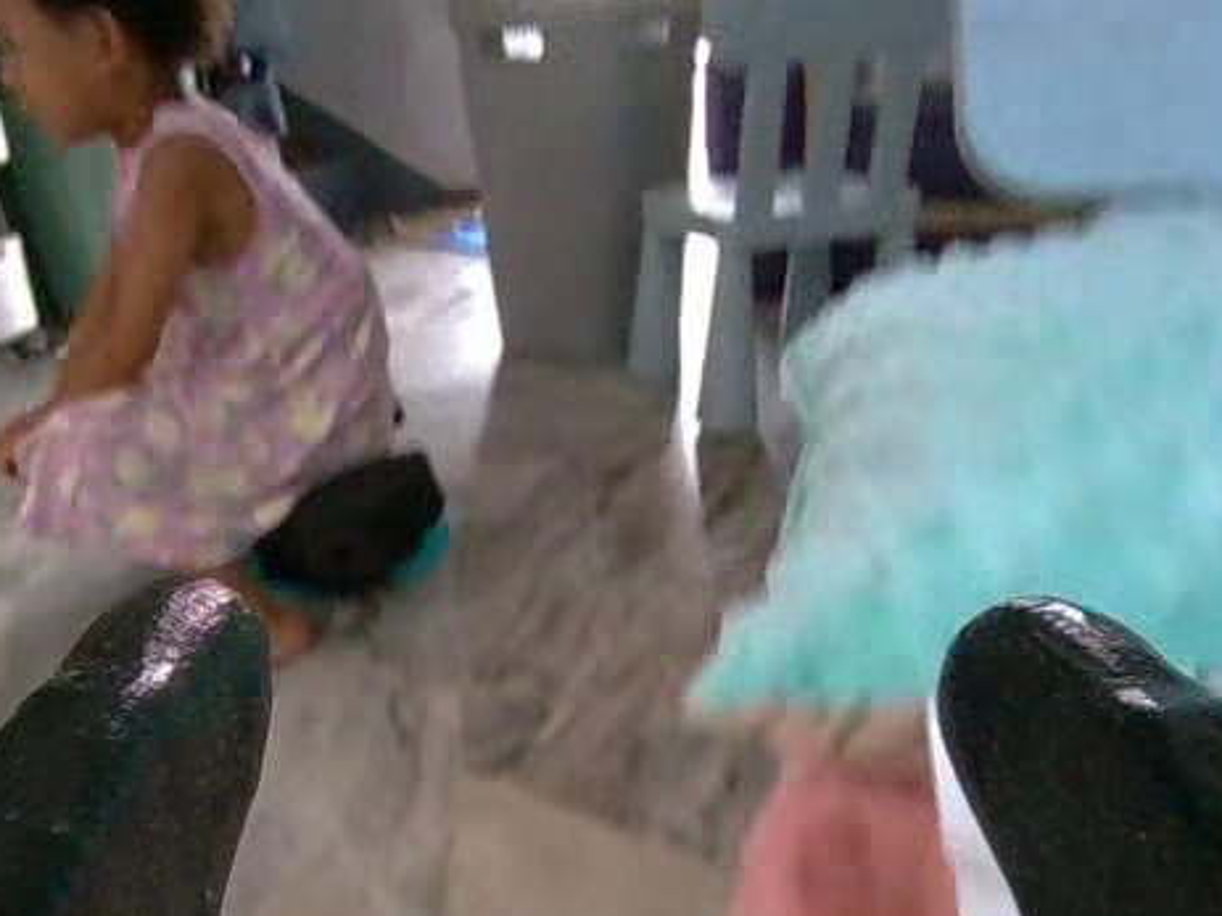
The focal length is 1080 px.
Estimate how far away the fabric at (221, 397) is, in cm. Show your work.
Actual size ≈ 38.6 cm
Opposite edges: (163, 563), (297, 185)
Size in pixels = √((297 − 163)² + (563 − 185)²) = 401 px
Depth = focal length × actual size ÷ size in pixels = 1080 × 38.6 ÷ 401 = 104.0 cm
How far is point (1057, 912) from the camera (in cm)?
8.6
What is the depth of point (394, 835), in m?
0.826
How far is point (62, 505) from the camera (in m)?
0.988
